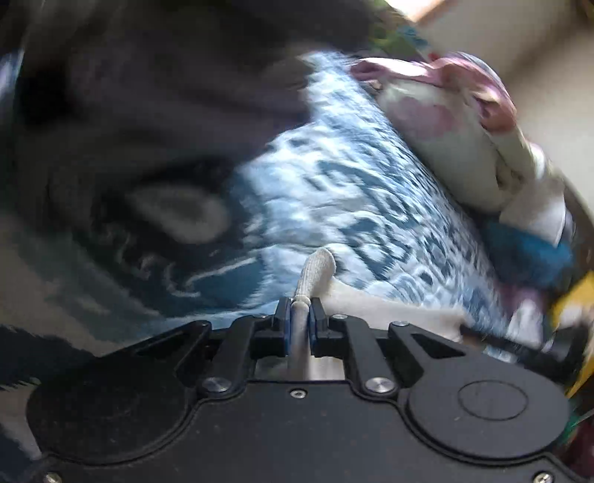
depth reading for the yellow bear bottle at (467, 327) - not in this picture
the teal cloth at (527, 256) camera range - 73.8 centimetres
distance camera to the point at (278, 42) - 13.2 centimetres
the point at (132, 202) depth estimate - 14.7 centimetres
